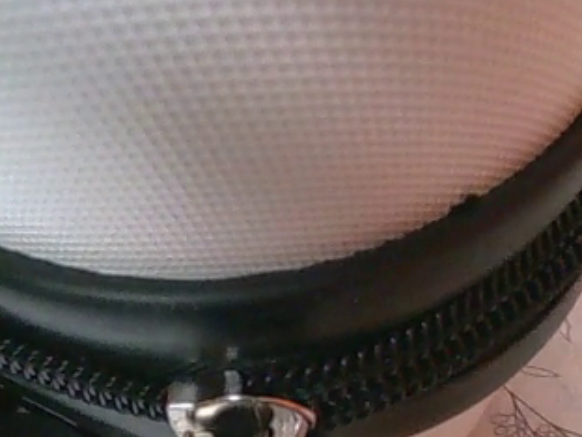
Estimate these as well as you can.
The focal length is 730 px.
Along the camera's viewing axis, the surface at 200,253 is 0.08 m out.
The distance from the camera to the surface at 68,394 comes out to 0.09 m.
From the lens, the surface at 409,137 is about 0.07 m away.
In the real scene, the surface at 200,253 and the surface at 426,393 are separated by 0.03 m, point to point.
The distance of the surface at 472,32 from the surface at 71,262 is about 0.05 m.
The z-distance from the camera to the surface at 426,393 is 0.09 m.
